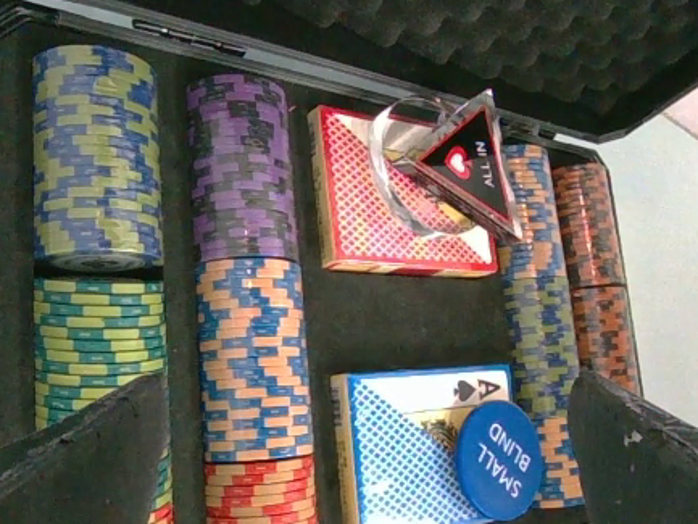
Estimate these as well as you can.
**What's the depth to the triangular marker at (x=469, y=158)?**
29.8cm.

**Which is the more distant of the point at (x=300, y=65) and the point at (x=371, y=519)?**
The point at (x=300, y=65).

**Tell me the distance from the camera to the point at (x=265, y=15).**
27.4cm.

